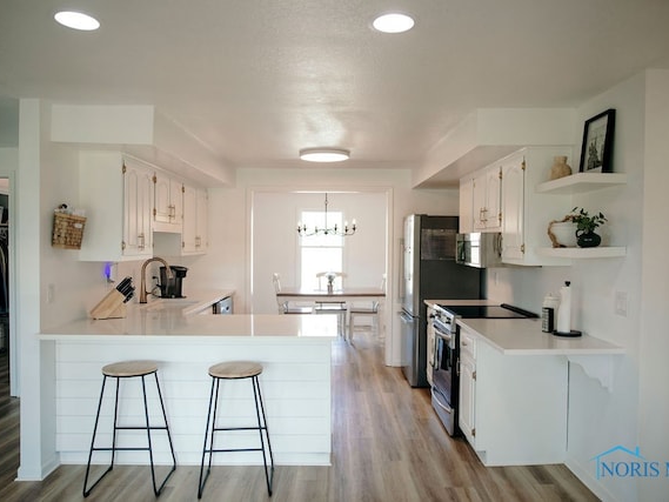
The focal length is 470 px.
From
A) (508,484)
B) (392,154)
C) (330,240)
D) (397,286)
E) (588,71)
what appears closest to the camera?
(588,71)

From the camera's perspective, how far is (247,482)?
2.89 meters

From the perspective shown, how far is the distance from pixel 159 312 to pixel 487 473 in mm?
2828

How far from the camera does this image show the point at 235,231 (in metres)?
5.56

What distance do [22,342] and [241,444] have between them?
1.51 m

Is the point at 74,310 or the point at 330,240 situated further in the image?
the point at 330,240

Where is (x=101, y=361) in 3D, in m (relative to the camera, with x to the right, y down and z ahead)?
(-1.54, 0.73, 3.12)

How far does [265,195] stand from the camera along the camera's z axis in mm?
8059

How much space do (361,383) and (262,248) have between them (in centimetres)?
388

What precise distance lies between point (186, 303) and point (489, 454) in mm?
2990

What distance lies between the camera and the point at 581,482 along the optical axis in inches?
112

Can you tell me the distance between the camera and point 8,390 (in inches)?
180

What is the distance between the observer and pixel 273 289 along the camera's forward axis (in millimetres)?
8150

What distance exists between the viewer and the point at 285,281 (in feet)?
26.9

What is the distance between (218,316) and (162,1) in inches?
96.2

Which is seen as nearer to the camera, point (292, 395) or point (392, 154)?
point (292, 395)

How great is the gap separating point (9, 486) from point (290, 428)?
1.69 m

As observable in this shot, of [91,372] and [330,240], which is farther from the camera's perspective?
[330,240]

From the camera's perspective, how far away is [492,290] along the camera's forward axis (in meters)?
4.50

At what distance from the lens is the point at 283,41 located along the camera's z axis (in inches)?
78.9

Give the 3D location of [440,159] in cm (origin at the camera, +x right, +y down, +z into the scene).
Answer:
(90, -78, 395)

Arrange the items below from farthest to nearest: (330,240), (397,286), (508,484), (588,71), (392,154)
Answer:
(330,240), (397,286), (392,154), (508,484), (588,71)

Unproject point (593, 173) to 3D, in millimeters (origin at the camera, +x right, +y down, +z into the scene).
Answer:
(1412, -424, 2511)
